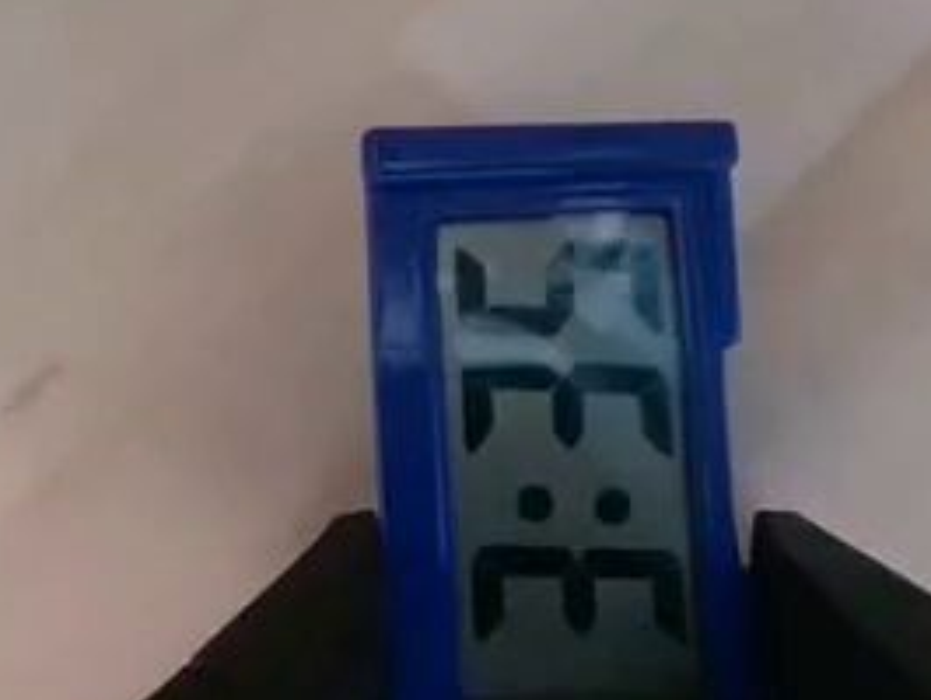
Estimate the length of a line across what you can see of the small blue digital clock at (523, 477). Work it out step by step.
Physical size ≈ 3.1 cm
Endpoints: (380, 487), (729, 464)
Size in the image = sqrt((729 - 380)^2 + (487 - 464)^2) = 350 px
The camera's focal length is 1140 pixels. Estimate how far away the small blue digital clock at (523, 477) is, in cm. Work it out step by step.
Distance from the camera = focal length * physical size / size in the image = 1140 * 3.1 / 350 = 10.1 cm
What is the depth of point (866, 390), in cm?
10.6
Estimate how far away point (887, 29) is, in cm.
10.9
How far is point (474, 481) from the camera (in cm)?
10.0
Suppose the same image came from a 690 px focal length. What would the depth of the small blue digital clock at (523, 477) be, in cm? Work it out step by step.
Distance from the camera = focal length * physical size / size in the image = 690 * 3.1 / 350 = 6.1 cm
